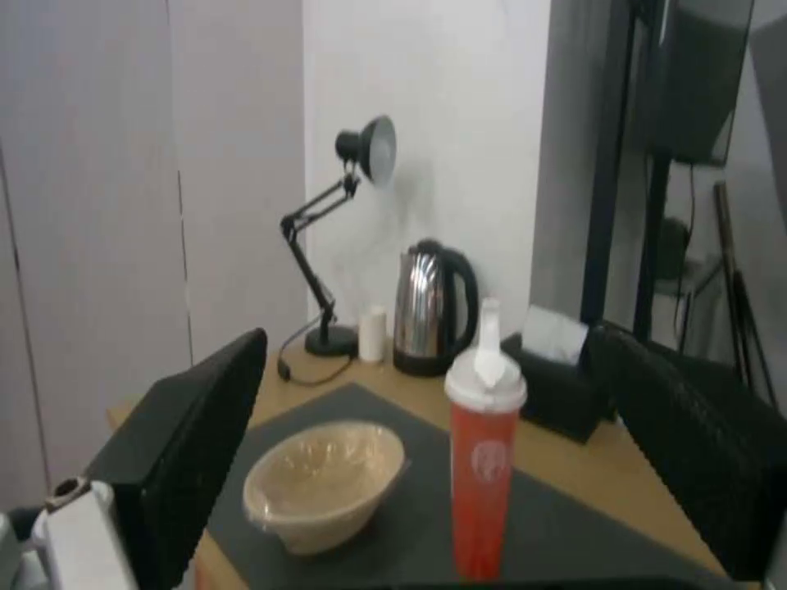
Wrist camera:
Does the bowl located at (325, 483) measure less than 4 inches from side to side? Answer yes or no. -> No
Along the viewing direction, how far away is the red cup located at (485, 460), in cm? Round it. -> About 42 centimetres
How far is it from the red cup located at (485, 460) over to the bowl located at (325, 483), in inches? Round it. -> About 10 inches
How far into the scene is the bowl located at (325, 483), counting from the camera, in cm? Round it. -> About 56 centimetres
